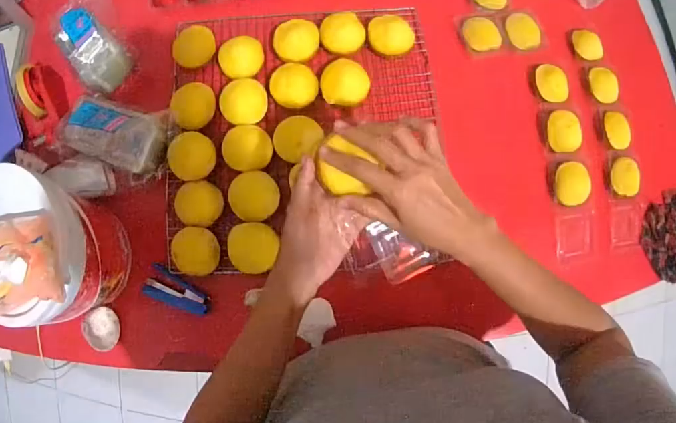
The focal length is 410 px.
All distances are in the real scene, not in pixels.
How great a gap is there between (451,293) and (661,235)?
1.372 feet

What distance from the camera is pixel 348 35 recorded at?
0.57 meters

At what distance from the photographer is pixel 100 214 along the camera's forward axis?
1.788ft

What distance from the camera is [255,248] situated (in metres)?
0.54

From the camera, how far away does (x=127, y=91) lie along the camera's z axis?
0.57m

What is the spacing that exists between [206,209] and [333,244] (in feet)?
0.69

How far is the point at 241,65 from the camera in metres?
0.57

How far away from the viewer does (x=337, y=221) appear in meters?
0.43

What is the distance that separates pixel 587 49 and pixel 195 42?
67.4 cm

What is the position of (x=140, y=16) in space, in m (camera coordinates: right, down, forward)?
(-0.345, -0.324, 0.593)

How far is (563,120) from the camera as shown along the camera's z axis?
555mm

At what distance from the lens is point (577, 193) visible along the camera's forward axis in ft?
1.83

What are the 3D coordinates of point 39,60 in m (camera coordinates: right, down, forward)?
(-0.560, -0.256, 0.581)

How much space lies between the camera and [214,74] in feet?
1.93

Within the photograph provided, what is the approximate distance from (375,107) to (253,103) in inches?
7.03

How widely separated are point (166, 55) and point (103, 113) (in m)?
0.15

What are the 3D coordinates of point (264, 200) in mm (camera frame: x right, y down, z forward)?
(-100, -14, 552)
